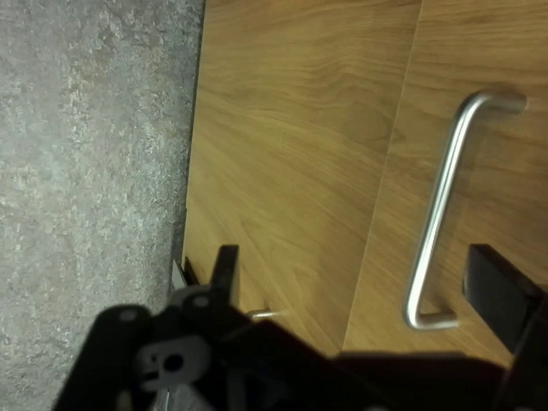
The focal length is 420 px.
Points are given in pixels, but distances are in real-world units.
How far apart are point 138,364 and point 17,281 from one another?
35.95 inches

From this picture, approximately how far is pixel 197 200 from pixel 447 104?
0.560 meters

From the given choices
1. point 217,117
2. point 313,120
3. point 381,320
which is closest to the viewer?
point 381,320

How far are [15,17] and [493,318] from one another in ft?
2.757

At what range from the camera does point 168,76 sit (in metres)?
0.822

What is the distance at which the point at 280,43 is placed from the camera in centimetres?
42.6

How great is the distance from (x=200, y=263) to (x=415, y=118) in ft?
1.754

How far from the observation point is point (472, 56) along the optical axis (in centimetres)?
20.2

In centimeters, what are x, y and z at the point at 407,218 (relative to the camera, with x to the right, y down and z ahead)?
(7.6, 0.7, 24.0)

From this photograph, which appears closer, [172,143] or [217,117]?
[217,117]

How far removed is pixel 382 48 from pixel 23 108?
0.716 metres

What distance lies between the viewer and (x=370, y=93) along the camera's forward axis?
28.5 cm

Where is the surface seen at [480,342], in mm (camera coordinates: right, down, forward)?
(96, 64, 196)

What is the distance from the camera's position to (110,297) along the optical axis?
3.084ft

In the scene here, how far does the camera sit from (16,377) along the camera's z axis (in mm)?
929

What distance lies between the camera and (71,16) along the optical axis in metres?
0.733

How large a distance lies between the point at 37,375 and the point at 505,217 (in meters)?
1.065

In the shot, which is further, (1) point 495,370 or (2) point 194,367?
(2) point 194,367

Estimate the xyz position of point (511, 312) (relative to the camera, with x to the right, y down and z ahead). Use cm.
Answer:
(7.3, 3.3, 13.0)

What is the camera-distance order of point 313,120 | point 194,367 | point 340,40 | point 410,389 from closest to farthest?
point 410,389 < point 194,367 < point 340,40 < point 313,120

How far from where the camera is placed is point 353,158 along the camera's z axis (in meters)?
0.303

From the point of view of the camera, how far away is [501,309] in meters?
0.134

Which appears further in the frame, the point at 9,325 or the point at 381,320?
the point at 9,325
